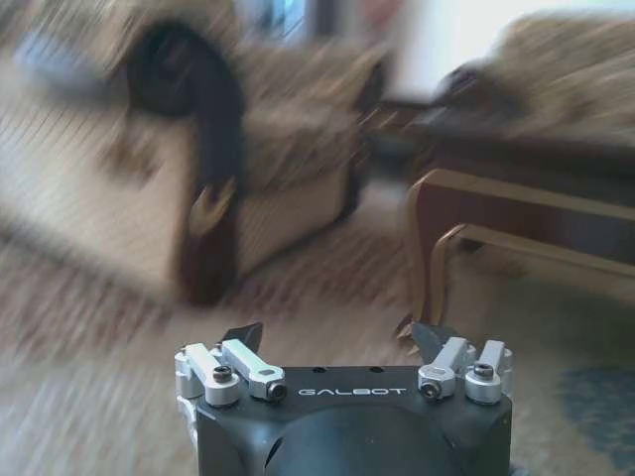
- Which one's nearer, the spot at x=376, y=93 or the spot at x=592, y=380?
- The spot at x=592, y=380.
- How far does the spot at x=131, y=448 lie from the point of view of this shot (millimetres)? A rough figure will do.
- It's roughly 503 millimetres from the lens.
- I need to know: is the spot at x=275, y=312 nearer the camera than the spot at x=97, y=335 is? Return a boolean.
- false
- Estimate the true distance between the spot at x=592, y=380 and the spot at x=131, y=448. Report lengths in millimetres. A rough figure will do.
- approx 783 millimetres
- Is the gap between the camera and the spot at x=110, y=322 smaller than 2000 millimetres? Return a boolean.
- true
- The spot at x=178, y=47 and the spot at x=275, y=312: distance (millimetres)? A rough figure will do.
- Straight line: 524 millimetres.
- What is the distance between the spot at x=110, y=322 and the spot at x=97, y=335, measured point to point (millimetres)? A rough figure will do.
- I'd say 39 millimetres.
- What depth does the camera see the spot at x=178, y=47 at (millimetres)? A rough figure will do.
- It's 596 millimetres away.
